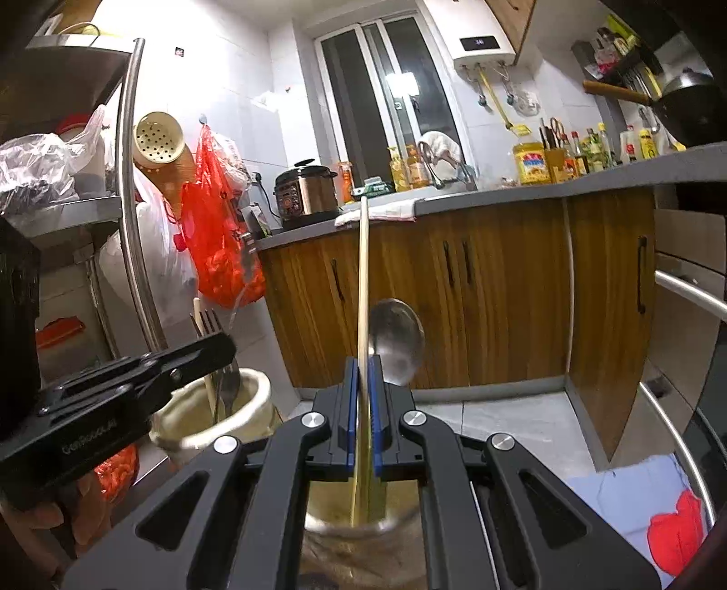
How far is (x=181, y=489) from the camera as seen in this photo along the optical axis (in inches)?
1.80

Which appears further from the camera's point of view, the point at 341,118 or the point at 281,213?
the point at 341,118

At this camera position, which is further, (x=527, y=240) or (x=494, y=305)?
(x=494, y=305)

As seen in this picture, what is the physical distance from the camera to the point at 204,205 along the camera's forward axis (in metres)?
0.707

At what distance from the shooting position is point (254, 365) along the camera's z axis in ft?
3.470

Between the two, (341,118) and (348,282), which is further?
(341,118)

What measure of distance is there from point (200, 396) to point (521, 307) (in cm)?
94.5

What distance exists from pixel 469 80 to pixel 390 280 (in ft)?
3.923

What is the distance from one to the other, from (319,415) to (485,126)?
1.547 meters

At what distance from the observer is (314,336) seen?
3.731 ft

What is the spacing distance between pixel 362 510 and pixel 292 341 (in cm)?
112.9

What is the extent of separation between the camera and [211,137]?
0.829 metres

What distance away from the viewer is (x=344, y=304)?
1049mm

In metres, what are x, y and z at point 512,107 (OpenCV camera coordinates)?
(0.788, -0.988, 1.033)

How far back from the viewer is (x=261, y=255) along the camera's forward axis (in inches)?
43.62

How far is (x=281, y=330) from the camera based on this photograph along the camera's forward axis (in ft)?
3.889

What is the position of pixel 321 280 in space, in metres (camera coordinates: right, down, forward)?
(-0.143, -0.067, 1.049)
